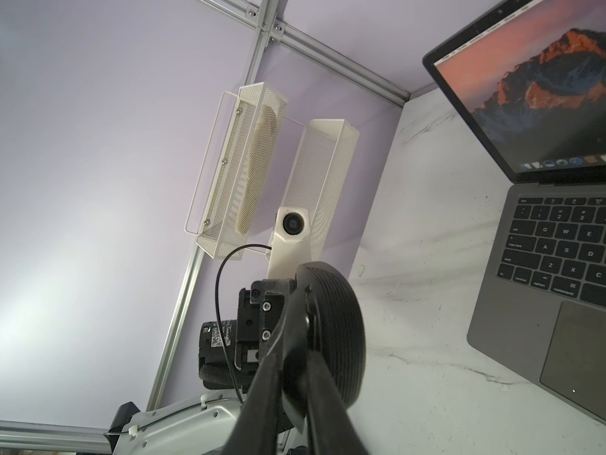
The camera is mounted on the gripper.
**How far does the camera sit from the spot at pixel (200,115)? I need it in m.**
Approximately 0.574 m

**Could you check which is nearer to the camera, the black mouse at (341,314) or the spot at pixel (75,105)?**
The black mouse at (341,314)

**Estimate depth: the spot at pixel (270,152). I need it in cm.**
Approximately 51.6 cm

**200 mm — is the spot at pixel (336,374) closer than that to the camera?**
Yep

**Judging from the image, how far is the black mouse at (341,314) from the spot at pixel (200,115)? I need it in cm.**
Approximately 59.7 cm

